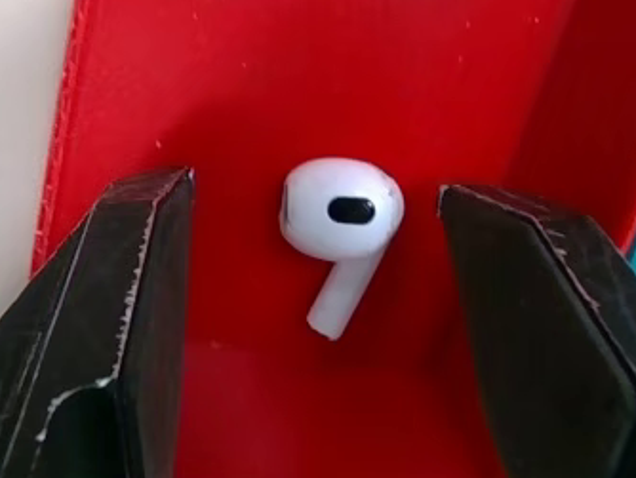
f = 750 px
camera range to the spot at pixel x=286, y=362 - 12.4 centimeters
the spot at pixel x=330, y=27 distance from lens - 10.4 centimeters
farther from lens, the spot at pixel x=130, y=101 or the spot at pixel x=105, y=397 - The spot at pixel x=130, y=101
